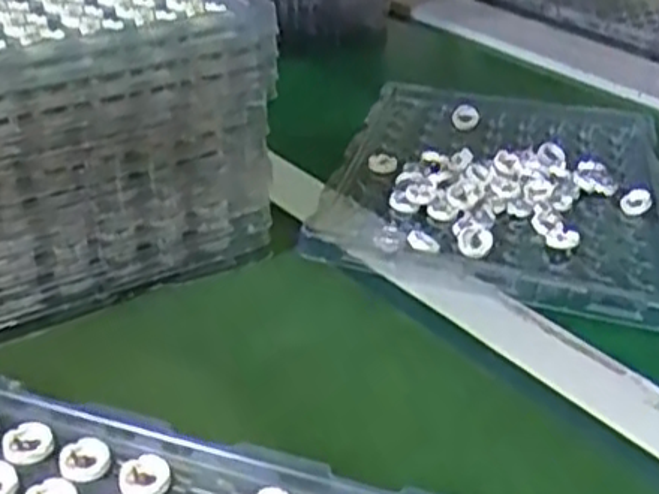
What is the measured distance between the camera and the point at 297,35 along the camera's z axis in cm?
103.3

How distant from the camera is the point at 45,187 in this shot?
1.627ft

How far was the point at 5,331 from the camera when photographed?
0.521m

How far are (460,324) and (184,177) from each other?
0.189m

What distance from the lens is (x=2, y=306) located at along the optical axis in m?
0.515

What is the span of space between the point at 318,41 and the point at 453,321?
57.6 centimetres

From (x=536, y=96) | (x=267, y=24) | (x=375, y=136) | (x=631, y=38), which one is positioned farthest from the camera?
(x=631, y=38)

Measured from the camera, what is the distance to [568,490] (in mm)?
434

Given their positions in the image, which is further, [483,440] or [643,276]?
[643,276]

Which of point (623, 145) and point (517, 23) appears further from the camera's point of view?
point (517, 23)

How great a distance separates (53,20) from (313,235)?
210 millimetres

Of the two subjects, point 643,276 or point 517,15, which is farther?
point 517,15

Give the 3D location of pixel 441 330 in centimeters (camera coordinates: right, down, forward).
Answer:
(6.8, 5.1, 54.8)

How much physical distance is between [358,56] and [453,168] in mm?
403

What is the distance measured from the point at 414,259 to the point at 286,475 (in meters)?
0.213

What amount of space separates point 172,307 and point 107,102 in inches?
5.28

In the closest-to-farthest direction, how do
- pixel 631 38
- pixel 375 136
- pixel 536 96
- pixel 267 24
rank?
1. pixel 267 24
2. pixel 375 136
3. pixel 536 96
4. pixel 631 38

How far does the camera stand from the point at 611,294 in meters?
0.574

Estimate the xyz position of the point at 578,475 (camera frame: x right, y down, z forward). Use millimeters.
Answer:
(124, 113, 443)

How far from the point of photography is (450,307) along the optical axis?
22.11 inches

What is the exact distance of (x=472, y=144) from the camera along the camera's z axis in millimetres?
778

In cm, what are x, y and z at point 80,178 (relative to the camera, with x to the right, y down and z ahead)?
(-13.8, -3.8, 50.5)

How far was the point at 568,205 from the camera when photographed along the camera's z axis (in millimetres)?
691
